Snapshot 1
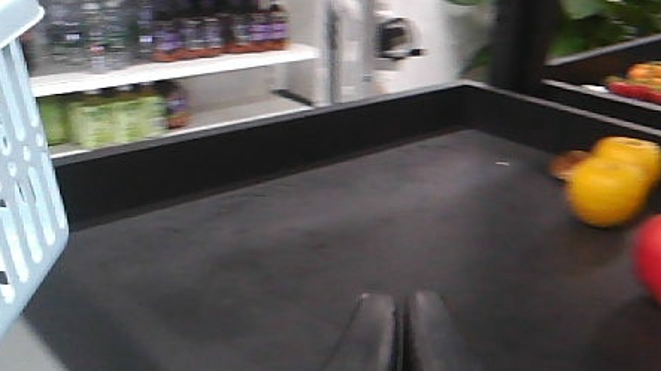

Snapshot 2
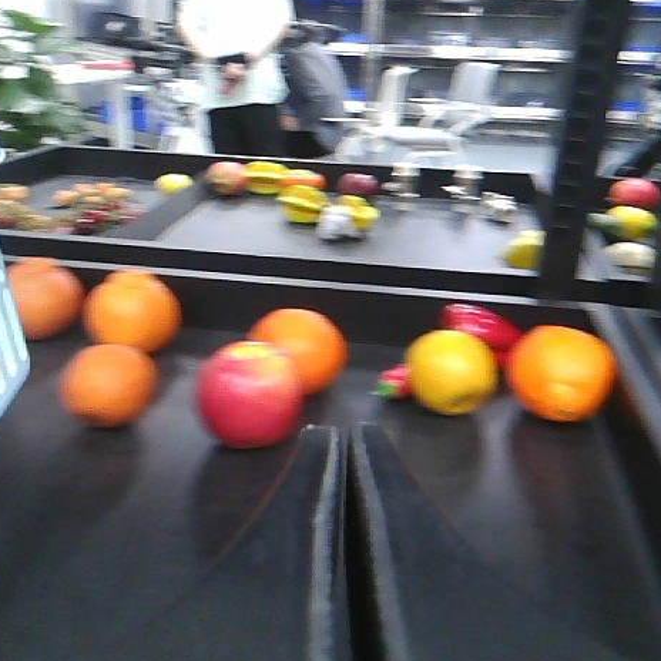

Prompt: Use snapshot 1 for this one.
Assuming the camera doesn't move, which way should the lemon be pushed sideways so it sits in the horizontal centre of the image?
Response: left

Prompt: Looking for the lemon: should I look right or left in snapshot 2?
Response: right

